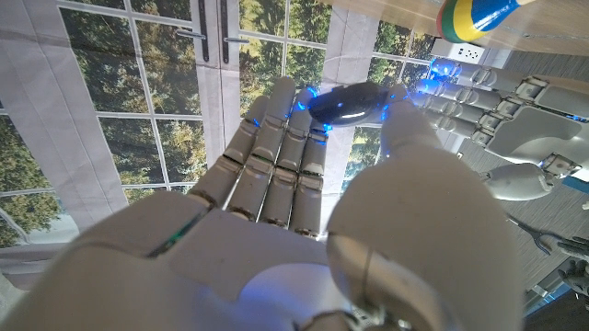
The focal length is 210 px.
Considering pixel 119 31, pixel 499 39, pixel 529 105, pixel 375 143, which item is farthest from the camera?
pixel 375 143

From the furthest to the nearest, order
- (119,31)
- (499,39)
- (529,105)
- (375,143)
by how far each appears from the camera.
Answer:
(375,143) > (499,39) > (119,31) > (529,105)

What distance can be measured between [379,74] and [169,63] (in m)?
0.565

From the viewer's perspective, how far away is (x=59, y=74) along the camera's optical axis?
1.399ft

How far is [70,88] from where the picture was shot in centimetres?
44.2

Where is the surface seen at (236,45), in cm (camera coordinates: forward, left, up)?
(48.6, 14.4, 27.9)

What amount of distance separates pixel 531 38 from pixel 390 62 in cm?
28.7

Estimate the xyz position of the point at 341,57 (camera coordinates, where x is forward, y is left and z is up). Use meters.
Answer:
(0.568, -0.121, 0.295)

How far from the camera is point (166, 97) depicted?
0.499m

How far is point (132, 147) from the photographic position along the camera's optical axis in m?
0.532

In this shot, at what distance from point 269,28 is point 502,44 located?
1.953 feet

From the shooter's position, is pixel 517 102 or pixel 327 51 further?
pixel 327 51

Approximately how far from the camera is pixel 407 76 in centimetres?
66.4

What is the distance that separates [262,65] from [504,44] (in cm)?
61.8

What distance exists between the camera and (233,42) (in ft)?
1.576

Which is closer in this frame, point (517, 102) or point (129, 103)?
point (517, 102)

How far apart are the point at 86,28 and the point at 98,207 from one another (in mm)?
428

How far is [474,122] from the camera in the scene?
10.37 inches

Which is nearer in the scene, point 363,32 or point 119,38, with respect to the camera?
point 119,38

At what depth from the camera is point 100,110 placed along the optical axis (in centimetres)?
47.5

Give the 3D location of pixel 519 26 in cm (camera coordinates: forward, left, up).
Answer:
(35.8, -38.4, 23.6)

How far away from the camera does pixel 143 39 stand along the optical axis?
1.426 ft

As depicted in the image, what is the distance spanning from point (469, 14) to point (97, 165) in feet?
2.547
